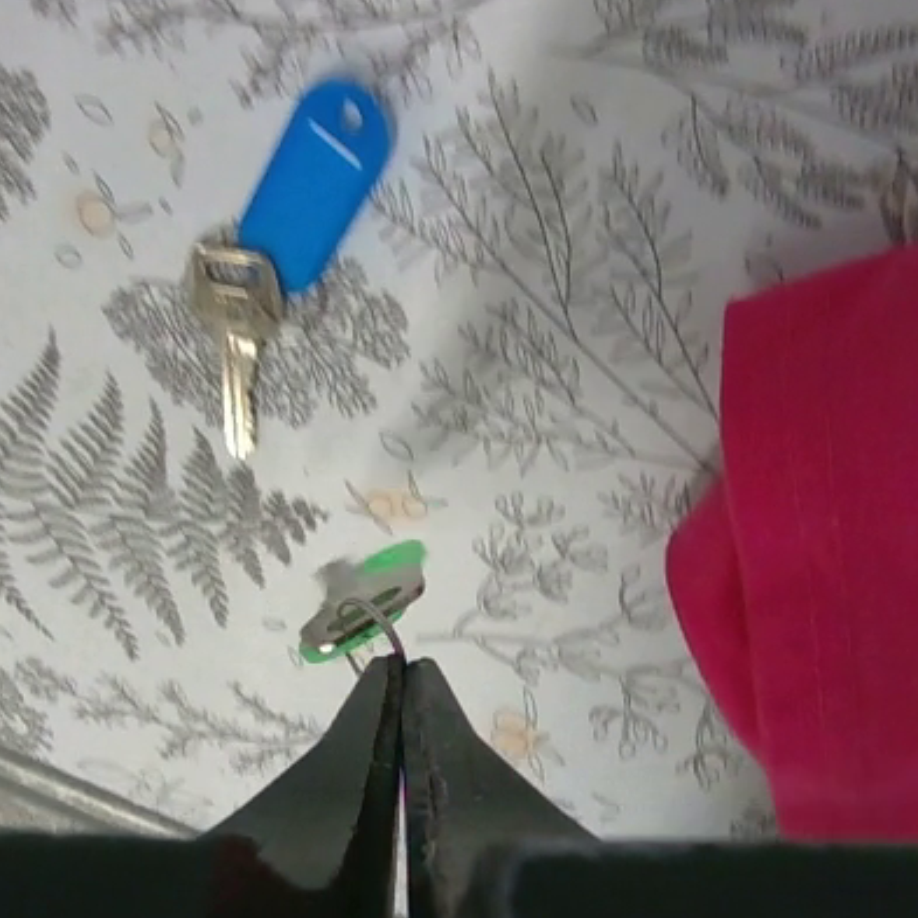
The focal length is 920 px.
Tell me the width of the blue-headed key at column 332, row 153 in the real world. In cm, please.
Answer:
2
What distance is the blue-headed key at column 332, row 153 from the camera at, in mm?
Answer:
184
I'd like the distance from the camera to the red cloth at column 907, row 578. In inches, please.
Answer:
7
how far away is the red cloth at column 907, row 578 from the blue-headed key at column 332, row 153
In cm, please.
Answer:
14
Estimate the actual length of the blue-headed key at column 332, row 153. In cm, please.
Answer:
4
